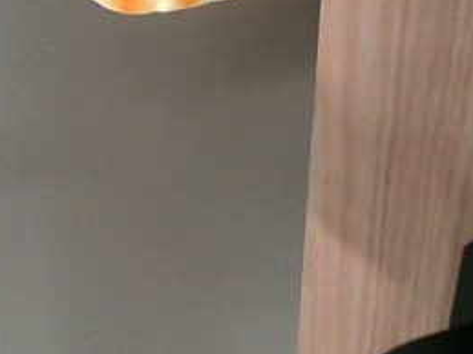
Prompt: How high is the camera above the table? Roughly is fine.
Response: The camera is at 14 in.

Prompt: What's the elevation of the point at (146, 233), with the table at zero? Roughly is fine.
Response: It's 0 in up.

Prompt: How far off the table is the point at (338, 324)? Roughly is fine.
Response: It's 8 in up.

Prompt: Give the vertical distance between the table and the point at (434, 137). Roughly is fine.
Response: Its height is 9 in.

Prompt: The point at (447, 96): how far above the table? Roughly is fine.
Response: Its height is 9 in.

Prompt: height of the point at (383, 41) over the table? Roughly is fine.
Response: Its height is 8 in.

